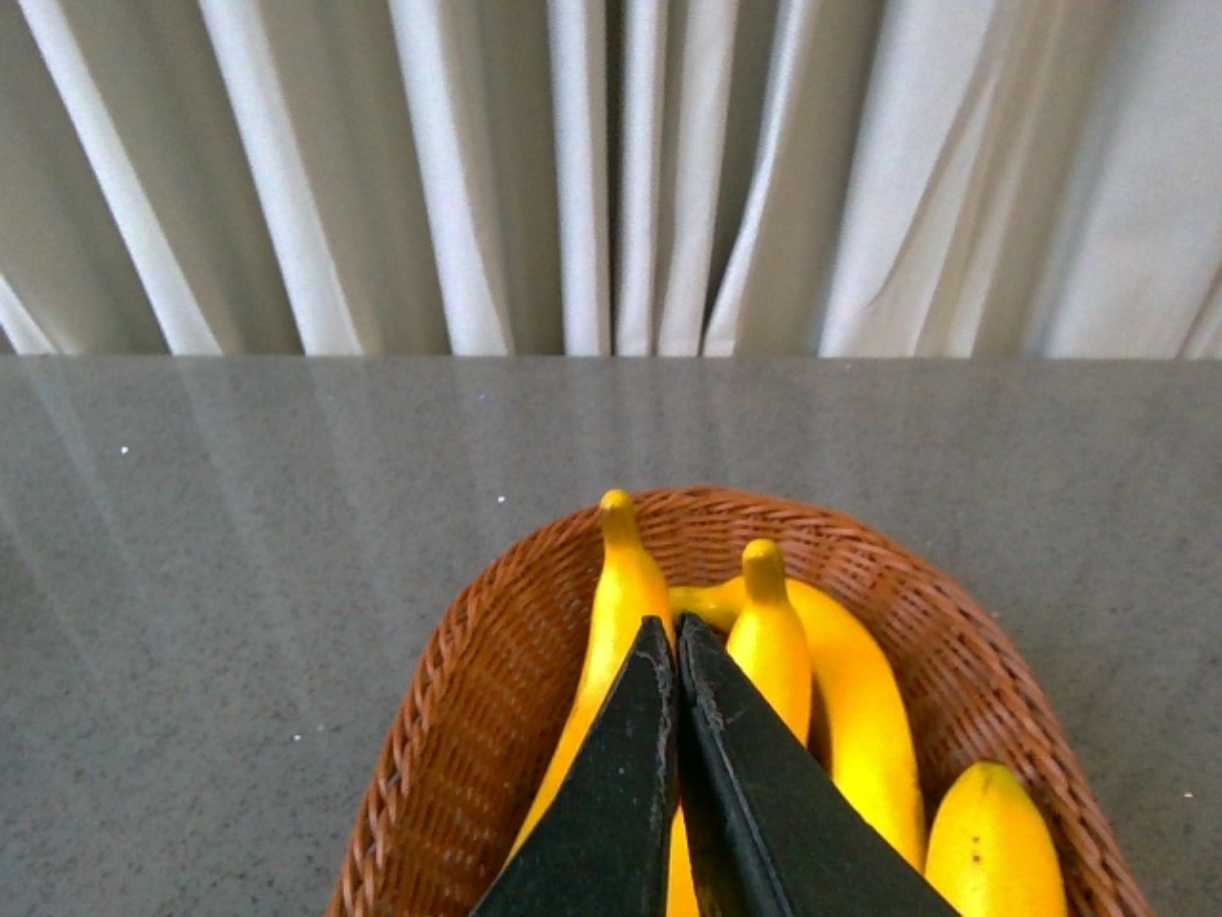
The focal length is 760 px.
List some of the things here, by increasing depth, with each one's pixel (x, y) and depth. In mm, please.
yellow banana: [991, 853], 226 mm
yellow banana: [766, 640], 275 mm
yellow banana: [862, 734], 289 mm
yellow banana: [631, 587], 307 mm
brown wicker basket: [480, 721], 316 mm
white curtain: [957, 178], 536 mm

